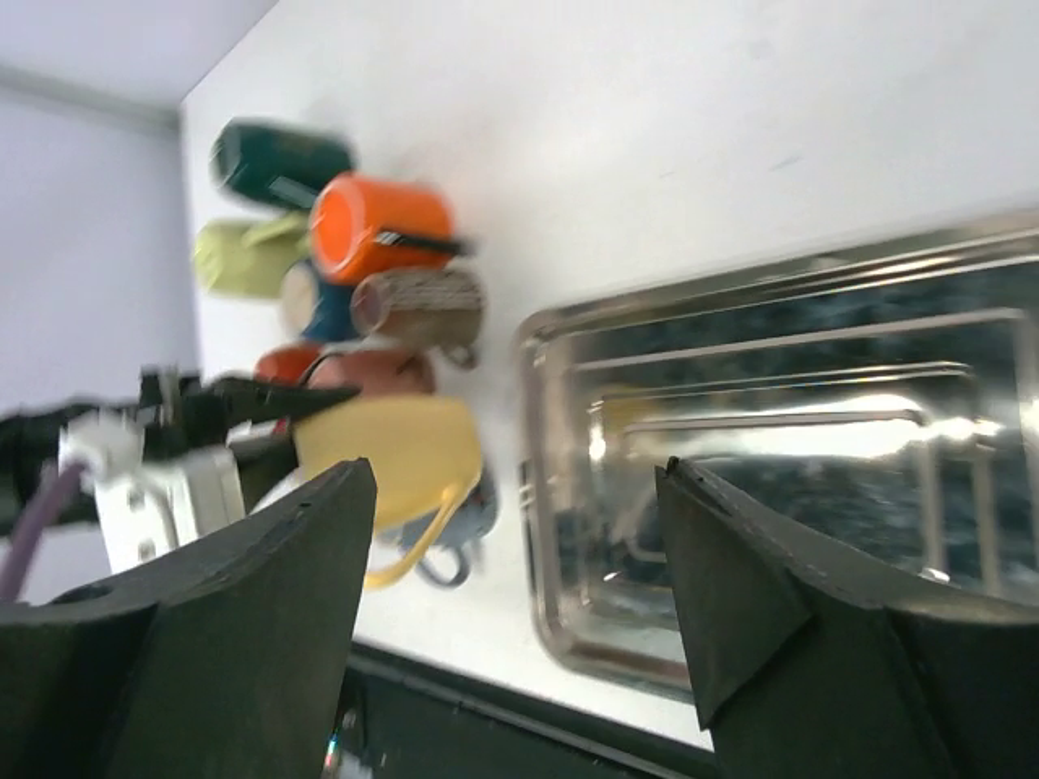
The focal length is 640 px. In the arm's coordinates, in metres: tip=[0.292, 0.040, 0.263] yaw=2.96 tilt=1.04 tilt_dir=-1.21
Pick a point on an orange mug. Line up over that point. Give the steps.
Orange mug: at (374, 226)
Spot straight below the gripper: (832, 412)
Error right in the picture ≈ -0.298 m
Error up in the picture ≈ 0.129 m
Picture right, in the arm's axes = (cos(yaw), sin(yaw)) = (cos(2.96), sin(2.96)) = (-0.984, 0.181)
Picture up, in the arm's axes = (-sin(yaw), cos(yaw)) = (-0.181, -0.984)
Move = error right × picture right + error up × picture up = -0.298 × (-0.984, 0.181) + 0.129 × (-0.181, -0.984) = (0.270, -0.181) m
New position = tip + move = (0.292, 0.040) + (0.270, -0.181) = (0.562, -0.141) m
Distance to move = √(0.270² + (-0.181)²) = 0.325 m
Lined up before the move (within 0.02 m)? 0.325 ≥ 0.02, so no
